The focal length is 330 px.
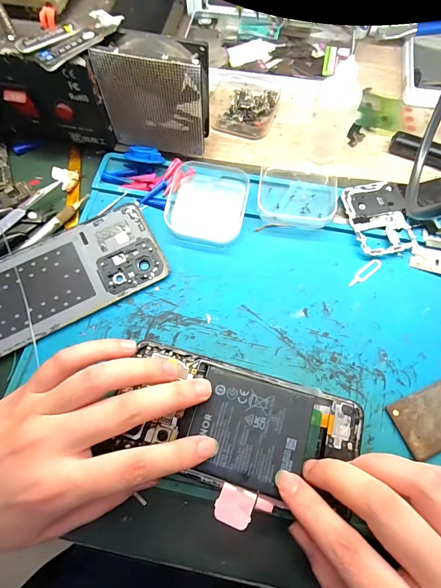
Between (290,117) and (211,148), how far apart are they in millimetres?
86

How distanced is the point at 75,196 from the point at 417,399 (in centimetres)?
31.0

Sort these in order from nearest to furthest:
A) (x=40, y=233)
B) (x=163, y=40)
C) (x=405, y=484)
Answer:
(x=405, y=484) → (x=163, y=40) → (x=40, y=233)

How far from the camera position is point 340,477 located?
176 mm

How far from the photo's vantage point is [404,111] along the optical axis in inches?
12.91

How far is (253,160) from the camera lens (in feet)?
1.004

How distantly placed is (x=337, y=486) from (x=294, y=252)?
0.535 ft

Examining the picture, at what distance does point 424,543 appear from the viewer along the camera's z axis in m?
0.147

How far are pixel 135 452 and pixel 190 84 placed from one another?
0.243 metres

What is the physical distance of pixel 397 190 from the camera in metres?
0.279

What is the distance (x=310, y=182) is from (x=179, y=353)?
0.181 metres

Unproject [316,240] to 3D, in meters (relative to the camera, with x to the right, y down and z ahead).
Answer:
(0.078, -0.043, 0.270)

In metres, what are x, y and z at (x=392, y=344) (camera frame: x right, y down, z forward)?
(0.124, 0.036, 0.241)

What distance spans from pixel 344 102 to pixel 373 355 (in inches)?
7.49

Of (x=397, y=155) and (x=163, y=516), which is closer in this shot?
(x=163, y=516)

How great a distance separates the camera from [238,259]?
0.879 ft

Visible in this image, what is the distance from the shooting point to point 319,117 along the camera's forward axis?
0.885 ft

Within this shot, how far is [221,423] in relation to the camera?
213mm

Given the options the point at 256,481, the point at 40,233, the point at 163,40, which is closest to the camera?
the point at 256,481

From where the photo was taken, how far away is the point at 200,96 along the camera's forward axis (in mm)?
247

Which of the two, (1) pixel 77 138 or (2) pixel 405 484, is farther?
(1) pixel 77 138

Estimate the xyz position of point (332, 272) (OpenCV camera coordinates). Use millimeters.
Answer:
(87, -17, 261)
